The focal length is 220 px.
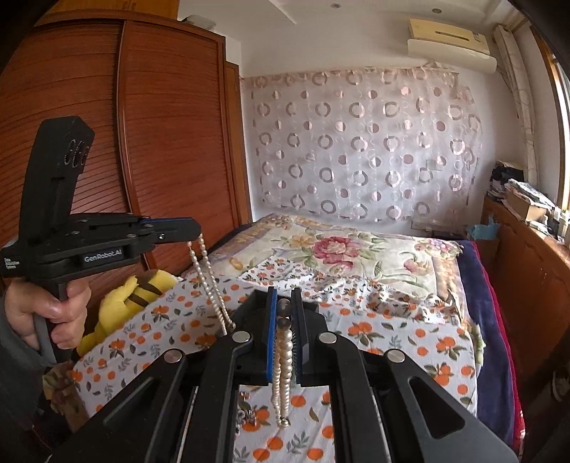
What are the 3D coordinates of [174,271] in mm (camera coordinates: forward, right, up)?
(1046, -574, -164)

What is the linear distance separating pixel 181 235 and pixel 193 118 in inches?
44.73

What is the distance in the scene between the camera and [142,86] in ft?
2.148

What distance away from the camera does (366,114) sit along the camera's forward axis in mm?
1628

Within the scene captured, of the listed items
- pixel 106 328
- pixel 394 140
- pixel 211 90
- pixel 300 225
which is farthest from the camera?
pixel 394 140

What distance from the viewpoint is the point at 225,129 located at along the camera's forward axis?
122.6 centimetres

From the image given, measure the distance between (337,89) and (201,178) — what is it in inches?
58.70

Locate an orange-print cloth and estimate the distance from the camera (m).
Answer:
[410,338], 0.314 m

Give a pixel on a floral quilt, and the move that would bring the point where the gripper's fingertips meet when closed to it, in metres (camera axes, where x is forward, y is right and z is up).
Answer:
(338, 249), offset (1.052, 0.301, -0.015)

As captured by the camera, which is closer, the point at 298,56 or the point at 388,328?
the point at 388,328

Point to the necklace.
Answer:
(283, 360)

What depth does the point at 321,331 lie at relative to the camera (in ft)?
0.294

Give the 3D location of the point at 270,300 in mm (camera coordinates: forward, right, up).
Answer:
(107, -7, -30)

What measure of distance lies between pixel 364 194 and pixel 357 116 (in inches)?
29.30

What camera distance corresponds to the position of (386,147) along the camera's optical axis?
66.07 inches

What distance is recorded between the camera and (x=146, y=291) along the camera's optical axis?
606 millimetres

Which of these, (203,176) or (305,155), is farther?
(305,155)

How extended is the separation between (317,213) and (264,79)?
1572 millimetres

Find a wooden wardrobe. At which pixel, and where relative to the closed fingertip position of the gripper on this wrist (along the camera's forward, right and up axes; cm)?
(160, 142), offset (72.6, -59.0, 50.2)

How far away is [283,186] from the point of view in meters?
2.290

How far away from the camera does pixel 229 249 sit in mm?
1146
